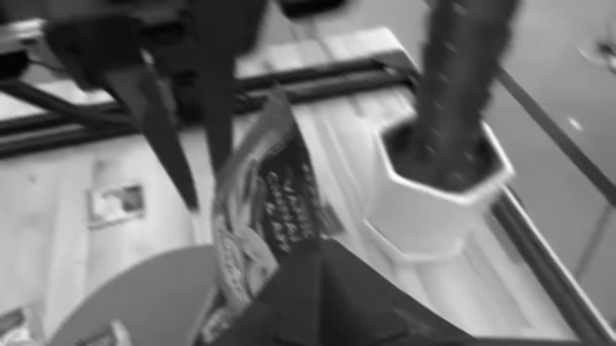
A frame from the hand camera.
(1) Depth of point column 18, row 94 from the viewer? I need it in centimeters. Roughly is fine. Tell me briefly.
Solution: Looks like 59 centimeters.
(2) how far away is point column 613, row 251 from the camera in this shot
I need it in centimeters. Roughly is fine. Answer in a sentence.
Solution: I'd say 155 centimeters.
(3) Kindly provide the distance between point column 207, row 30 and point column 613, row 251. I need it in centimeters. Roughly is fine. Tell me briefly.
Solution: ~178 centimeters
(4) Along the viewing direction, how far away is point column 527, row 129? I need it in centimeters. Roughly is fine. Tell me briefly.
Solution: Approximately 197 centimeters.
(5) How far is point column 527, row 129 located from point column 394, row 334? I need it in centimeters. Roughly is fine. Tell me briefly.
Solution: Around 213 centimeters, point to point.
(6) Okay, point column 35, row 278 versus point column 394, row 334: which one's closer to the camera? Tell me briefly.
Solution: Point column 394, row 334, by the look of it.
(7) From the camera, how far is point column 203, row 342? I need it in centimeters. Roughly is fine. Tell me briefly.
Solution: Close to 42 centimeters.
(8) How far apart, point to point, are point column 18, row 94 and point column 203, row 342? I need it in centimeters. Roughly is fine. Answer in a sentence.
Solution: I'd say 45 centimeters.
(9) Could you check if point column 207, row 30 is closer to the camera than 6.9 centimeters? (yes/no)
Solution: no
